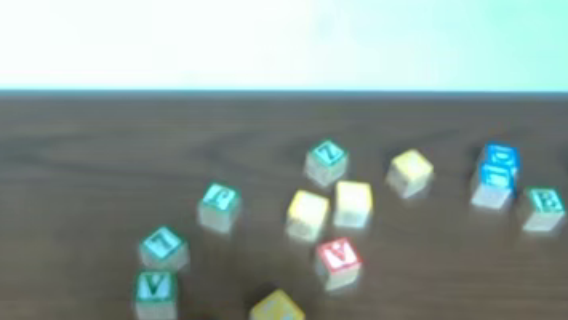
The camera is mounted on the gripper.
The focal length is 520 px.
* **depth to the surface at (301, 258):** 18.2 in
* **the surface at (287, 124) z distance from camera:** 23.0 in
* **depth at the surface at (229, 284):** 17.3 in
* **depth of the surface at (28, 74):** 22.8 in
